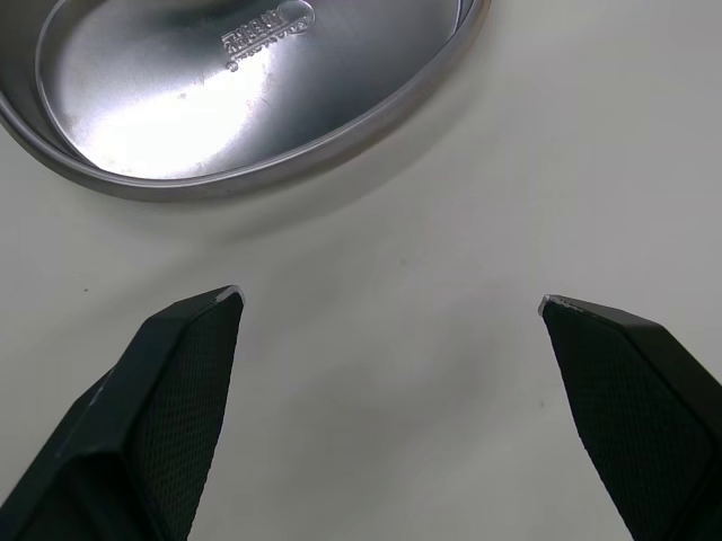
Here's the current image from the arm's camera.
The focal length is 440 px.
Prompt: Say which is nearer to the lens: the embossed stamp at column 266, row 28 or pixel column 100, row 317.
Response: Closer: pixel column 100, row 317

Prompt: Say which is nearer to the lens: pixel column 183, row 517 or pixel column 212, row 49.
Response: Closer: pixel column 183, row 517

Prompt: Say which is nearer to the lens: pixel column 228, row 102 or pixel column 404, row 346.
Response: Closer: pixel column 404, row 346

Prompt: Quick one: depth of pixel column 152, row 111? Roughly is fine.
Response: Looks like 15 cm.

Prompt: For this image, determine the depth of pixel column 368, row 159. Roughly is fine.
Response: Estimated at 15 cm.

Prompt: Between pixel column 152, row 111 and pixel column 228, row 102, what's the distance? Roughly is fine.
Response: Roughly 3 cm.

Prompt: Work out how far pixel column 368, row 159 is from the embossed stamp at column 266, row 28. Roughly is fine.
Response: Looks like 6 cm.

Prompt: Work out how far pixel column 100, row 317 is from pixel column 183, row 517. Roughly is fine.
Response: ~9 cm

